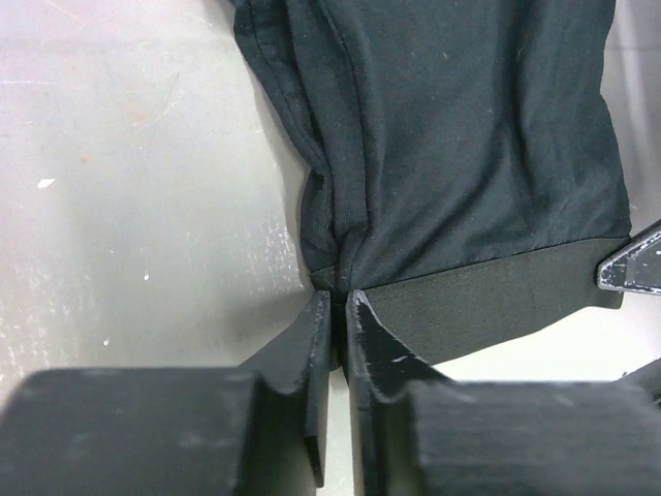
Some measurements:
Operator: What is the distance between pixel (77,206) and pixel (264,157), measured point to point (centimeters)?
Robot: Roughly 6.3 cm.
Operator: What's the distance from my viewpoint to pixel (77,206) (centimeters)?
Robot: About 12.5 cm from the camera.
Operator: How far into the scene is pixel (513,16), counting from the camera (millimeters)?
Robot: About 193 mm.
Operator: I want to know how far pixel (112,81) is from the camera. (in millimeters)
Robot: 129 mm, roughly.
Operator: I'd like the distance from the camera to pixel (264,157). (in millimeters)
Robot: The camera is 148 mm from pixel (264,157).
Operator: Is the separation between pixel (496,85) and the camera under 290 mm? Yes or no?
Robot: yes
